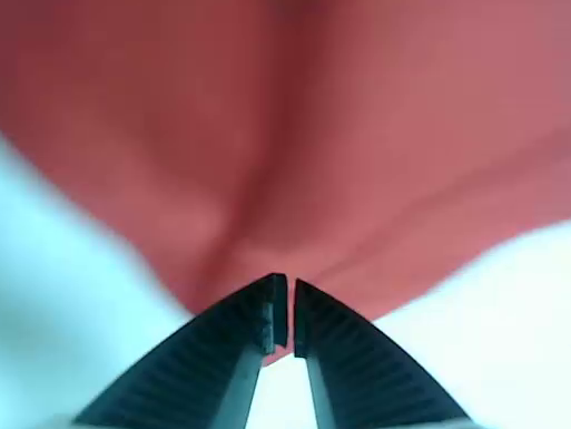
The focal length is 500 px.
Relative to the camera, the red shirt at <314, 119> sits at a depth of 15.7 cm.
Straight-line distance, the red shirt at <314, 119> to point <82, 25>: 7.3 cm.
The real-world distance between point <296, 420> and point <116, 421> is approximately 13.6 cm.
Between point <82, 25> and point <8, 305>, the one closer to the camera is point <82, 25>.
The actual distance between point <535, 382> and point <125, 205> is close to 16.8 cm.
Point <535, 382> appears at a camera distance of 19.1 cm.
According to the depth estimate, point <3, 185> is 17.3 cm from the camera.
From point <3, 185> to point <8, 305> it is 4.8 cm.
